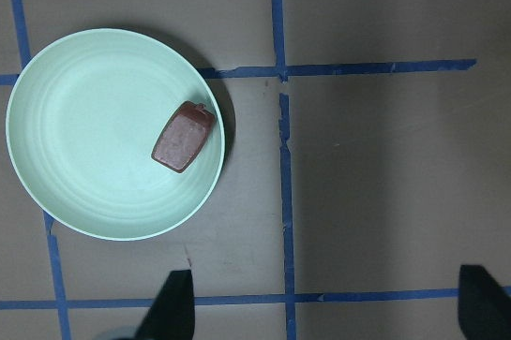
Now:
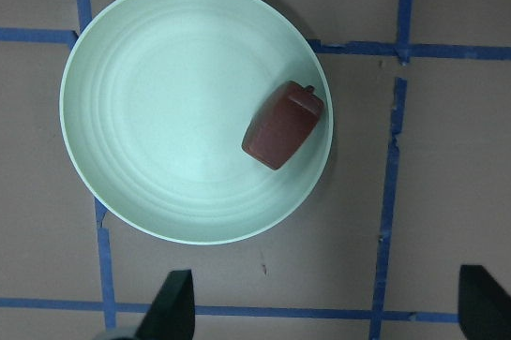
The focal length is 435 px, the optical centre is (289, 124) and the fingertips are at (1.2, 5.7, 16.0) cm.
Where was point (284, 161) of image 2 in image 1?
[186, 164]
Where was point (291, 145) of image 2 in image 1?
[189, 151]
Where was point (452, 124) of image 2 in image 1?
[330, 128]
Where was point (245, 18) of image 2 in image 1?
[149, 55]
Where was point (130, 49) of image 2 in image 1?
[62, 85]
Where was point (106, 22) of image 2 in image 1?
[39, 65]
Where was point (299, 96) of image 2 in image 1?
[192, 111]
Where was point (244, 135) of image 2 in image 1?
[153, 147]
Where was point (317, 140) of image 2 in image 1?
[216, 147]
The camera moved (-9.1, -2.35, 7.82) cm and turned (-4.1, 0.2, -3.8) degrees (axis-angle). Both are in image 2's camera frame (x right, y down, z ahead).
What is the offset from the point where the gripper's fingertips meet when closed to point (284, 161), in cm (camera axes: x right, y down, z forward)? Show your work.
Match in image 1: (186, 164)
Lens distortion: small
With the camera's turn undone = (186, 164) rotated by (4.1, -0.2, 3.8) degrees = (183, 126)
Disparity in x = 183 - 284 = -101 px
Pixels from centre = 183 - 289 = -106 px
Depth = (focal length * move right - pixels from centre * move ahead) / disparity = (435 * (-9.1) - (-106) * 7.82) / (-101) = (-3958.5 - (-828.92)) / (-101) = -3129.58 / (-101) = 31.0 cm
Right of the camera = (x - centre x) * depth / focal length = (284 - 289) * 31.0 / 435 = -0.4 cm
Down from the camera = (y - centre y) * depth / focal length = (161 - 124) * 31.0 / 435 = 2.6 cm
From the fingertips = (right, down, depth) - fingertips = (-0.4, 2.6, 31.0) - (1.2, 5.7, 16.0) = (-1.6, -3.1, 15.0) cm
Between the fingers? no
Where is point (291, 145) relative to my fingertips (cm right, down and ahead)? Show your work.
Match in image 1: (189, 151)
Lens distortion: small
With the camera's turn undone = (189, 151) rotated by (4.1, -0.2, 3.8) degrees = (187, 113)
Disparity in x = 187 - 291 = -104 px
Pixels from centre = 187 - 289 = -102 px
Depth = (focal length * move right - pixels from centre * move ahead) / disparity = (435 * (-9.1) - (-102) * 7.82) / (-104) = (-3958.5 - (-797.64)) / (-104) = -3160.86 / (-104) = 30.4 cm
Right of the camera = (x - centre x) * depth / focal length = (291 - 289) * 30.4 / 435 = 0.1 cm
Down from the camera = (y - centre y) * depth / focal length = (145 - 124) * 30.4 / 435 = 1.5 cm
From the fingertips = (right, down, depth) - fingertips = (0.1, 1.5, 30.4) - (1.2, 5.7, 16.0) = (-1.1, -4.2, 14.4) cm
Between the fingers? no
